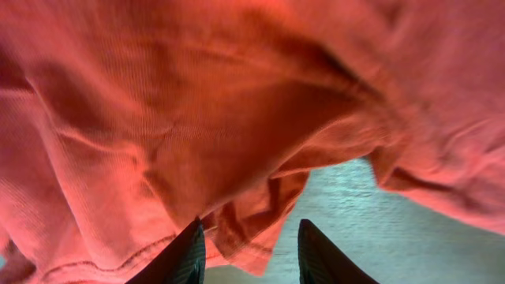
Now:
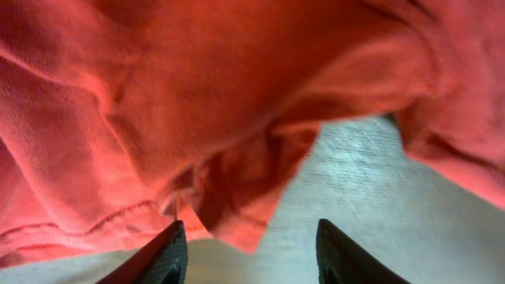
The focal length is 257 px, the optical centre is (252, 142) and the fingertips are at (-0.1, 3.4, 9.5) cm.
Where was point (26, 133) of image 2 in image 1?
[83, 191]
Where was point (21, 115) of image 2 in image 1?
[82, 178]
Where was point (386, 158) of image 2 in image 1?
[366, 189]
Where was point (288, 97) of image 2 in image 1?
[282, 155]
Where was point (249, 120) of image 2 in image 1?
[254, 172]
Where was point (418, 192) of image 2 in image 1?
[397, 213]
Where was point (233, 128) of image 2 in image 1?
[243, 179]
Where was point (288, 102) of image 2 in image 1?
[282, 158]
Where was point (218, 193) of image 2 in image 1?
[232, 228]
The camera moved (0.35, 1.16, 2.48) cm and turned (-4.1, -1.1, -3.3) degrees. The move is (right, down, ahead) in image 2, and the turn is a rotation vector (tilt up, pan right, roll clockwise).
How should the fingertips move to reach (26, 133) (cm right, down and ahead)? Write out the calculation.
Match in image 1: (83, 191)
Lens distortion: small
Without the rotation = (83, 191) rotated by (4.1, 1.1, 3.3) degrees = (90, 162)
Disparity in x = 90 - 26 = 64 px
Pixels from centre = 90 - 252 = -162 px
Depth = (focal length × move right - pixels from centre × move ahead) / disparity = (257 × 0.35 - (-162) × 2.48) / 64 = (89.95 - (-401.76)) / 64 = 491.71 / 64 = 7.7 cm
Right of the camera = (x - centre x) × depth / focal length = (26 - 252) × 7.7 / 257 = -6.8 cm
Down from the camera = (y - centre y) × depth / focal length = (133 - 142) × 7.7 / 257 = -0.3 cm
Offset = (right, down, depth) - fingertips = (-6.8, -0.3, 7.7) - (-0.1, 3.4, 9.5) = (-6.7, -3.7, -1.8) cm
If I closed now, would that point be between the fingertips? no
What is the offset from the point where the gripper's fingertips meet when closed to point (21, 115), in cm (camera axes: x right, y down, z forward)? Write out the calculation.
Match in image 1: (82, 178)
Lens distortion: small
Without the rotation = (82, 178) rotated by (4.1, 1.1, 3.3) degrees = (89, 150)
Disparity in x = 89 - 21 = 68 px
Pixels from centre = 89 - 252 = -163 px
Depth = (focal length × move right - pixels from centre × move ahead) / disparity = (257 × 0.35 - (-163) × 2.48) / 68 = (89.95 - (-404.24)) / 68 = 494.19 / 68 = 7.3 cm
Right of the camera = (x - centre x) × depth / focal length = (21 - 252) × 7.3 / 257 = -6.6 cm
Down from the camera = (y - centre y) × depth / focal length = (115 - 142) × 7.3 / 257 = -0.8 cm
Offset = (right, down, depth) - fingertips = (-6.6, -0.8, 7.3) - (-0.1, 3.4, 9.5) = (-6.5, -4.2, -2.2) cm
If I closed now, would that point be between the fingertips? no
